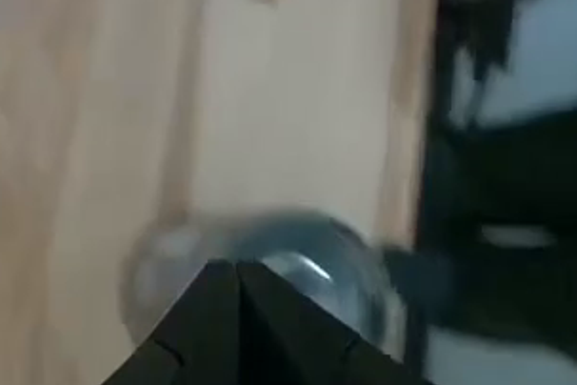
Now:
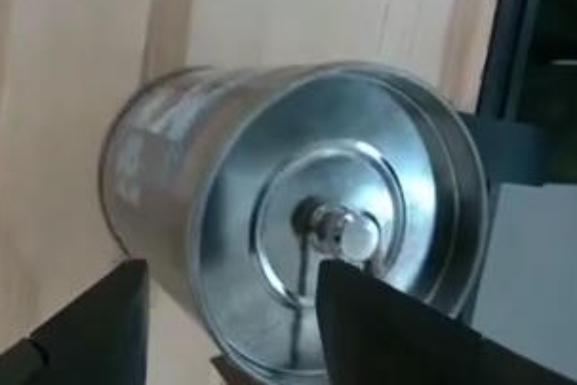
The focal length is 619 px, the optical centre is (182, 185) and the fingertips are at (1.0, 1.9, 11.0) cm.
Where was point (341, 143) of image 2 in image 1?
[289, 254]
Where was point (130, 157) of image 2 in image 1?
[148, 274]
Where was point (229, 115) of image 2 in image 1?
[219, 245]
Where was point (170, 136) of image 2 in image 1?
[181, 253]
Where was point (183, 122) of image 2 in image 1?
[188, 250]
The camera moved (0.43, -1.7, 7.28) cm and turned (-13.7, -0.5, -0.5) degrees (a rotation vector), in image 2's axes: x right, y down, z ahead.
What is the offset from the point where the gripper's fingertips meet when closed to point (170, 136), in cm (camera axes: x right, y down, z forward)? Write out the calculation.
In image 1: (181, 253)
Lens distortion: small
With the camera's turn undone = (181, 253) rotated by (13.7, 0.5, 0.5) degrees = (186, 104)
Disparity in y = 104 - 136 = -32 px
Pixels from centre = 104 - 185 = -81 px
Depth = (focal length × move down - pixels from centre × move ahead) / disparity = (619 × (-1.7) - (-81) × 7.28) / (-32) = (-1052.3 - (-589.68)) / (-32) = -462.62 / (-32) = 14.5 cm
Right of the camera = (x - centre x) × depth / focal length = (170 - 182) × 14.5 / 619 = -0.3 cm
Down from the camera = (y - centre y) × depth / focal length = (136 - 185) × 14.5 / 619 = -1.1 cm
From the fingertips = (right, down, depth) - fingertips = (-0.3, -1.1, 14.5) - (1.0, 1.9, 11.0) = (-1.3, -3.0, 3.5) cm
Would the fingertips close on that exact spot? no
